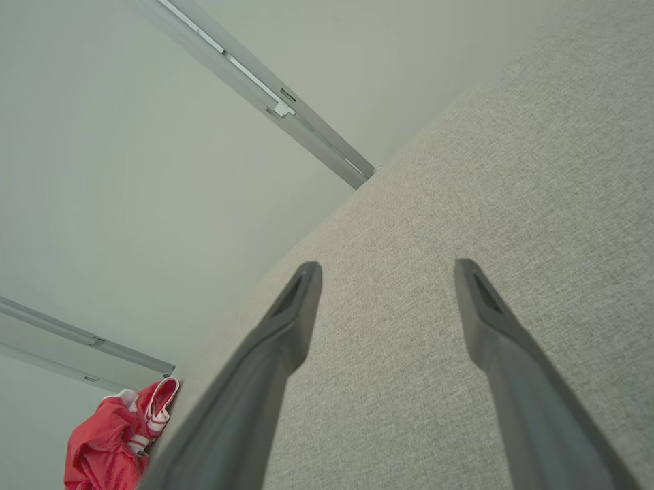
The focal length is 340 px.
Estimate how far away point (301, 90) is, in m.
0.69
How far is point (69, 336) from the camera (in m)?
1.05
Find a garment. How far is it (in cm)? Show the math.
Location: (114, 442)
Endpoints: (87, 419), (150, 447)
Apparent span = sqrt((150 - 87)^2 + (447 - 419)^2) = 69 px
True span ≈ 9.4 cm
Depth = focal length * true span / apparent span = 340 * 9.4 / 69 = 46.3 cm
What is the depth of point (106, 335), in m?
1.09
